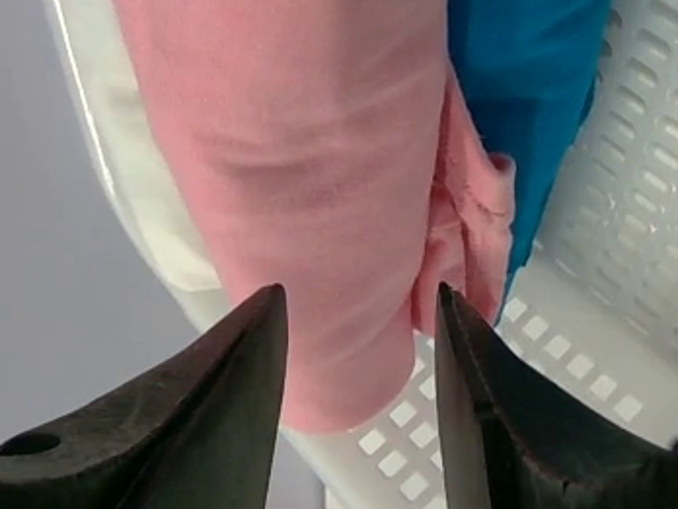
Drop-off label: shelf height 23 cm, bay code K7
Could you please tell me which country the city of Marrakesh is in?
Marrakesh is in Morocco.
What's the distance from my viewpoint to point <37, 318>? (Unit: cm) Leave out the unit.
34.6
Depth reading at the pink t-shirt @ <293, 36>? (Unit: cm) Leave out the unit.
13.6
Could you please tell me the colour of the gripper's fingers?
Black or dark grey
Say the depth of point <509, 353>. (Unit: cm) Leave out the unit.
10.6
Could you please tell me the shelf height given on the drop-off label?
The label gives a shelf height of 23 cm.
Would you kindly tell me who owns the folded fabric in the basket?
Sorry, I can't tell from the photo.
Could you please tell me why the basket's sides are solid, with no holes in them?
Actually, the basket does have holes in its sides.
